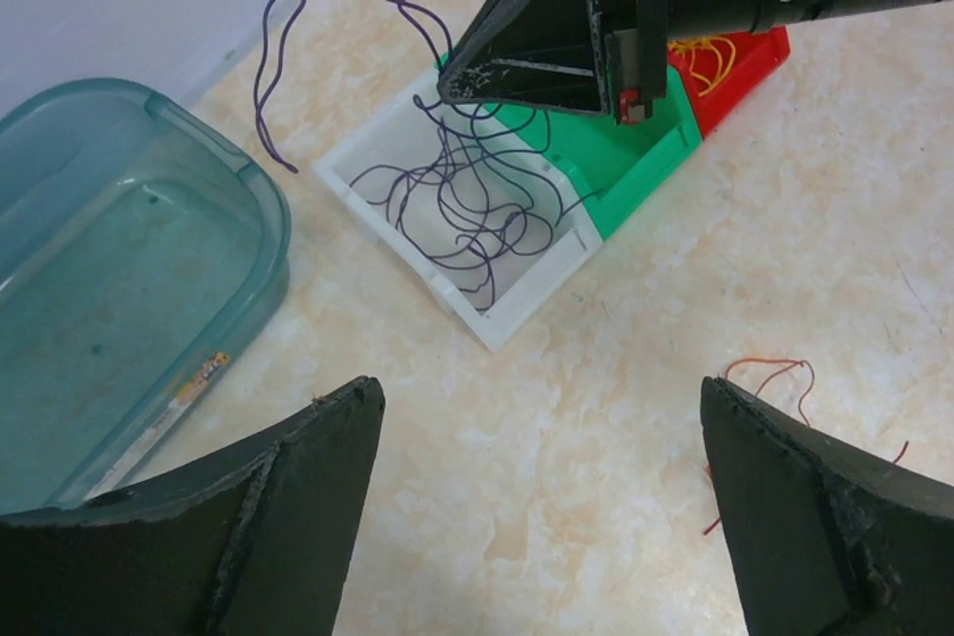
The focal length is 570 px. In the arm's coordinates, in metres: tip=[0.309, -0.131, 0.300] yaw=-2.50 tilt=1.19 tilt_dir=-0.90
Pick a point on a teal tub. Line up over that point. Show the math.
Teal tub: pixel (270, 225)
Spot straight below the gripper: (569, 467)
Offset right in the image ≈ -0.199 m
Offset up in the image ≈ 0.154 m
Image right, in the arm's axes = (cos(yaw), sin(yaw)) = (cos(-2.50), sin(-2.50)) = (-0.801, -0.598)
Image up, in the arm's axes = (-sin(yaw), cos(yaw)) = (0.598, -0.801)
Move = offset right × image right + offset up × image up = -0.199 × (-0.801, -0.598) + 0.154 × (0.598, -0.801) = (0.251, -0.004) m
Goal = tip + move = (0.309, -0.131) + (0.251, -0.004) = (0.560, -0.135) m
Length of the move = √(0.251² + (-0.004)²) = 0.251 m
Lined up before moving (within 0.02 m)? 0.251 ≥ 0.02, so no
